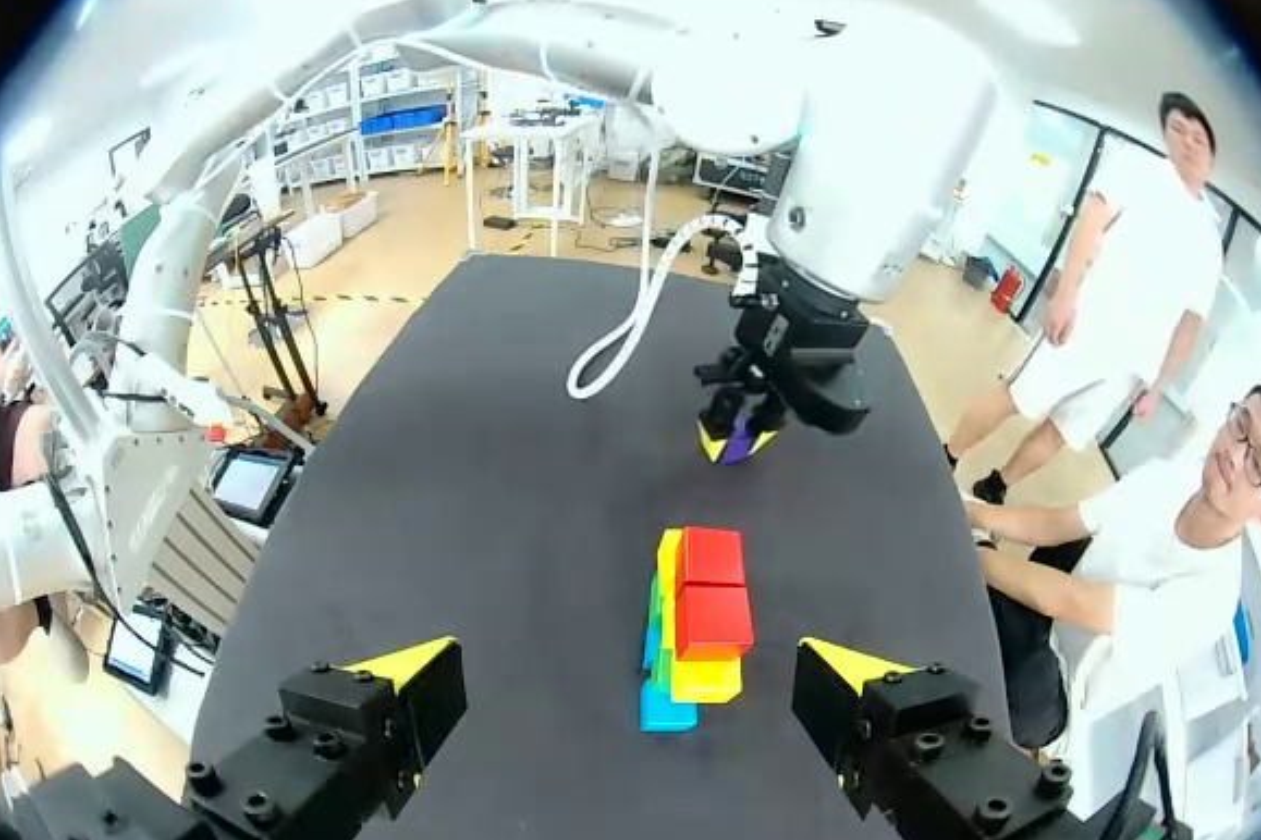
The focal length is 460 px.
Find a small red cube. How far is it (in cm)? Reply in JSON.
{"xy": [711, 610], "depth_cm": 20.4}
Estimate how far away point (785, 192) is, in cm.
23.2
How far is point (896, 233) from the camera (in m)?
0.20
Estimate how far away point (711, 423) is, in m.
0.38
